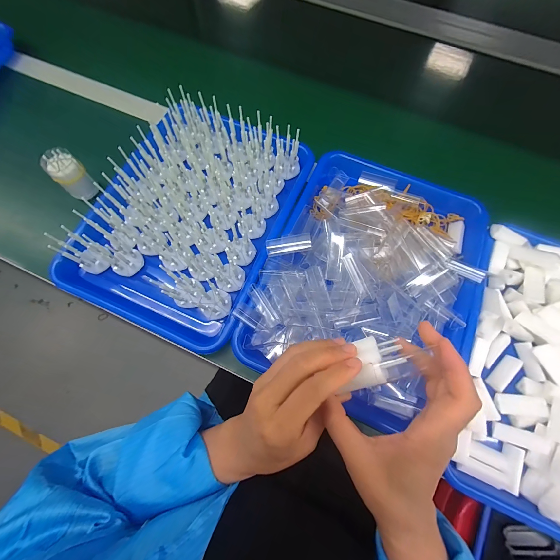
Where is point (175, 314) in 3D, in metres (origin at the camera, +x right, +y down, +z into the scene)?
(-0.136, 0.045, 0.336)

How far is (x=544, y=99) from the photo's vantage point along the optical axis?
39.32 inches

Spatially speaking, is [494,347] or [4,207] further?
[4,207]

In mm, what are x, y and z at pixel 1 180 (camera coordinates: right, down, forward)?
(-445, -158, 412)

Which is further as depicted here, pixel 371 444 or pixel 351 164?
pixel 351 164

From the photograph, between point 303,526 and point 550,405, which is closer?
point 303,526

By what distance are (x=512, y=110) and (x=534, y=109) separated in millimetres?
71

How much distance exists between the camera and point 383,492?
0.179m

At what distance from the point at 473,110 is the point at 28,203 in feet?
5.387

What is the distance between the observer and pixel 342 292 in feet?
1.002

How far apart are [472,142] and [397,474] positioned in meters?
1.543

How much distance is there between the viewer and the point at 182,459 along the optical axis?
23.0 cm

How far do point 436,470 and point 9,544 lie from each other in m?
0.316

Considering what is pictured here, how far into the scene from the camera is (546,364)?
298 mm

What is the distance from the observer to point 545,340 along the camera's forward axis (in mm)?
303

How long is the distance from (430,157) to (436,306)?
134.9cm

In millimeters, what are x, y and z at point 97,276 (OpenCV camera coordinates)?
(-249, -5, 352)

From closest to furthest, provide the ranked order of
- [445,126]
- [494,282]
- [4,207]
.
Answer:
1. [494,282]
2. [4,207]
3. [445,126]

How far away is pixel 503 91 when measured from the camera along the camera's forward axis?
1.066 m

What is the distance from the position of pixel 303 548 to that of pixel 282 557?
20 mm

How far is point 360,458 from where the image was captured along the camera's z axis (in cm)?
19.1

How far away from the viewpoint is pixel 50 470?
0.265m

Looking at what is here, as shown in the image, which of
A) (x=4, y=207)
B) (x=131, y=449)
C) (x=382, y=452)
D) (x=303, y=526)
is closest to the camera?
(x=382, y=452)
